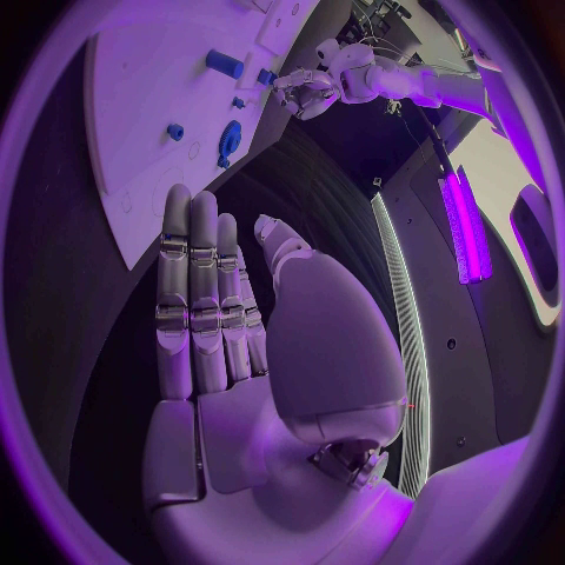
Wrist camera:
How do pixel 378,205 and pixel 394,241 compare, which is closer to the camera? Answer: pixel 394,241
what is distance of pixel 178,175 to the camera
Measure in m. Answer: approximately 0.19 m
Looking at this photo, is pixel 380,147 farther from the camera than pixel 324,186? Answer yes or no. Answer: yes
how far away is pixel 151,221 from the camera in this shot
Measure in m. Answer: approximately 0.18 m
